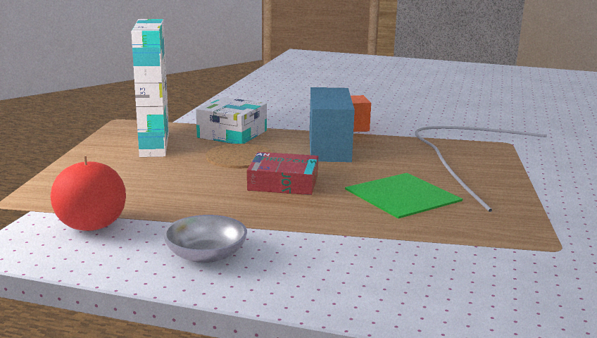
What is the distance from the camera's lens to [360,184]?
901 mm

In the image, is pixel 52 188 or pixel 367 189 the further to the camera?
pixel 367 189

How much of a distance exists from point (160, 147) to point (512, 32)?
1.580m

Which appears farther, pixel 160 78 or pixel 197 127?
pixel 197 127

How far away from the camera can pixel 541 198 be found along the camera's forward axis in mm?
881

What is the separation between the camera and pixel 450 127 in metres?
1.148

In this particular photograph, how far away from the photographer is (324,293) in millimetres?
652

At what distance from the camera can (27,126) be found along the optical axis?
358.2cm

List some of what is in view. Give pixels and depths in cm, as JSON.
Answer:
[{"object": "bowl", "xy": [205, 237], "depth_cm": 74.5}]

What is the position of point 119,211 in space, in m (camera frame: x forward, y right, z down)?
(0.757, -0.194, 0.046)

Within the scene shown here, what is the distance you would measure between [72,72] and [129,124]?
133.16 inches

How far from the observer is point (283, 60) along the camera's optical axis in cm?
163.1

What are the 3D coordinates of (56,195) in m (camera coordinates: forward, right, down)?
(0.733, -0.254, 0.028)

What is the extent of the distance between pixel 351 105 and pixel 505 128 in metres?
0.324

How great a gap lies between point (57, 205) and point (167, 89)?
371.2cm

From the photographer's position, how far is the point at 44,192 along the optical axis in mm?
863

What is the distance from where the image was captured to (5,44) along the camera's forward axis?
13.034 ft

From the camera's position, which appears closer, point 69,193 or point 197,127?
point 69,193
